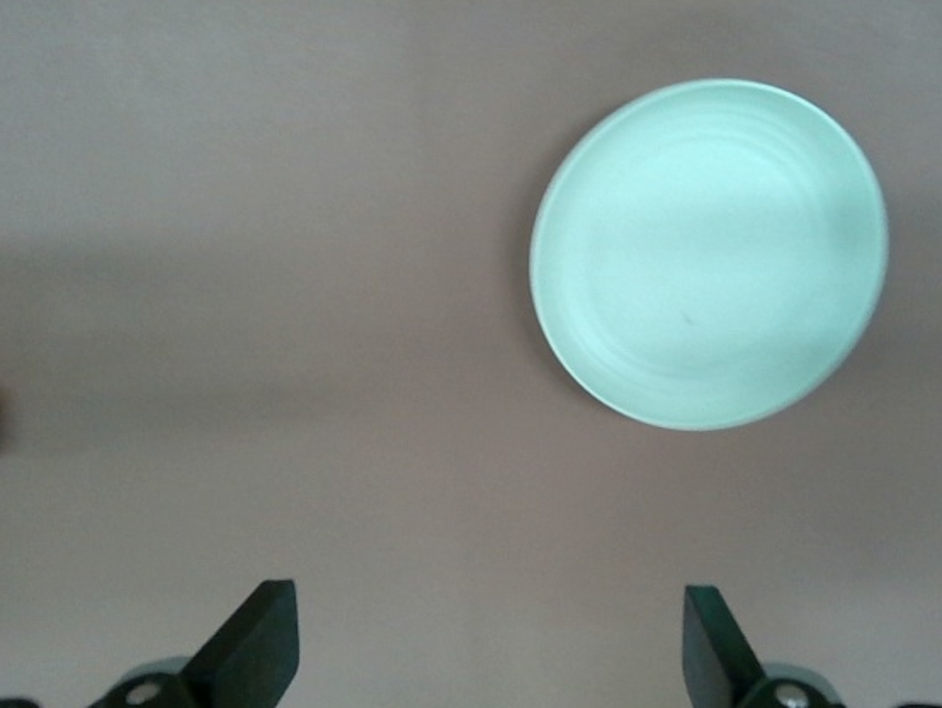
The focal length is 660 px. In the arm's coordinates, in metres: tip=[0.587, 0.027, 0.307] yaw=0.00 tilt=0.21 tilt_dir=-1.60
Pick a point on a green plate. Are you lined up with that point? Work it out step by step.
Green plate: pixel (709, 254)
Spot straight below the gripper: (521, 303)
Gap right in the picture ≈ 0.126 m
Gap up in the picture ≈ 0.034 m
Picture right, in the arm's axes = (cos(yaw), sin(yaw)) = (cos(0.00), sin(0.00)) = (1.000, 0.000)
Picture up, in the arm's axes = (-sin(yaw), cos(yaw)) = (0.000, 1.000)
Move = gap right × picture right + gap up × picture up = 0.126 × (1.000, 0.000) + 0.034 × (0.000, 1.000) = (0.126, 0.034) m
New position = tip + move = (0.587, 0.027) + (0.126, 0.034) = (0.713, 0.061) m
Distance to move = √(0.126² + 0.034²) = 0.131 m
Lined up (within 0.02 m)? 0.131 ≥ 0.02, so no
